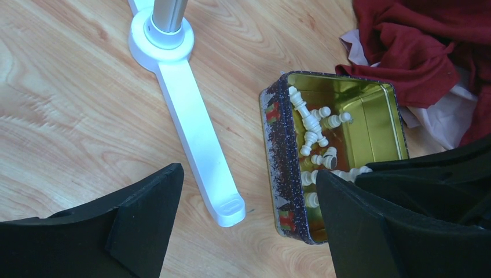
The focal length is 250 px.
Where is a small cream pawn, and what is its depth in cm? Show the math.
Location: (311, 136)
Edge pixels: (302, 155), (313, 132)
Span in the image = √((313 − 302)² + (155 − 132)²) = 25 px
Actual span ≈ 2.9 cm
Depth = focal length × actual span / span in the image = 250 × 2.9 / 25 = 29.0 cm
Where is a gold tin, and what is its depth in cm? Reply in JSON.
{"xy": [367, 139], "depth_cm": 35.2}
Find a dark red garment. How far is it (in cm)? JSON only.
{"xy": [423, 36], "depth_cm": 32.1}
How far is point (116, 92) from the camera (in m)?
0.227
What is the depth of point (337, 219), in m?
0.112
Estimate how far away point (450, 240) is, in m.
0.049
